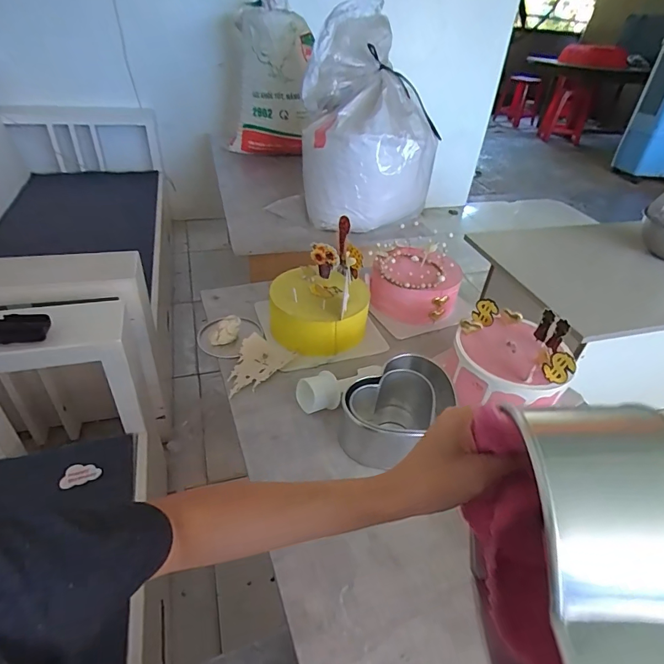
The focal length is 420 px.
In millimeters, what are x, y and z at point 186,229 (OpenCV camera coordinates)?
(-770, -545, 2226)

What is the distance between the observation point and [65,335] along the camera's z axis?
68.0 cm

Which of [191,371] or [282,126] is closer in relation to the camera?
[191,371]

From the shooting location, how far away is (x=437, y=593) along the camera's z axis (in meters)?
0.455

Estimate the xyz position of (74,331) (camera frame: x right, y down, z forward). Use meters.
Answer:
(-0.422, 0.000, 0.688)

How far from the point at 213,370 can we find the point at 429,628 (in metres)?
1.070

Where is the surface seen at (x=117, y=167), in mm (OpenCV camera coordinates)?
(-927, -708, 1812)

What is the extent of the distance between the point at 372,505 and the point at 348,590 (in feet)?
0.713

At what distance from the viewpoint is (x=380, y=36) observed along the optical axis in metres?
1.129

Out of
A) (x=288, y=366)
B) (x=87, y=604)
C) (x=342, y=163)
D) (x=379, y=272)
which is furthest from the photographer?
(x=342, y=163)

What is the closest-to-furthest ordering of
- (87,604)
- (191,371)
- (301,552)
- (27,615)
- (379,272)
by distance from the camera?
(27,615), (87,604), (301,552), (379,272), (191,371)

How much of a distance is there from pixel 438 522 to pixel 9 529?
1.405 feet

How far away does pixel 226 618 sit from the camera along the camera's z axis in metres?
0.862

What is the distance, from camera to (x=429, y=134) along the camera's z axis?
113.2 cm

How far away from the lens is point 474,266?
70.20 inches

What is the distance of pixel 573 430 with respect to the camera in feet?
0.773

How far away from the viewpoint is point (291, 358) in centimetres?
71.8

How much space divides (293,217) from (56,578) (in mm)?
1062

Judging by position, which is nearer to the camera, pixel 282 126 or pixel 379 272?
pixel 379 272

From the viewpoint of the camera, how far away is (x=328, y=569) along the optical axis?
46.4 centimetres

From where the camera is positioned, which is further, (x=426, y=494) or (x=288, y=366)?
(x=288, y=366)

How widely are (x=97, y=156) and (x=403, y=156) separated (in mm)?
1382

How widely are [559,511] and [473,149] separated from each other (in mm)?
2611
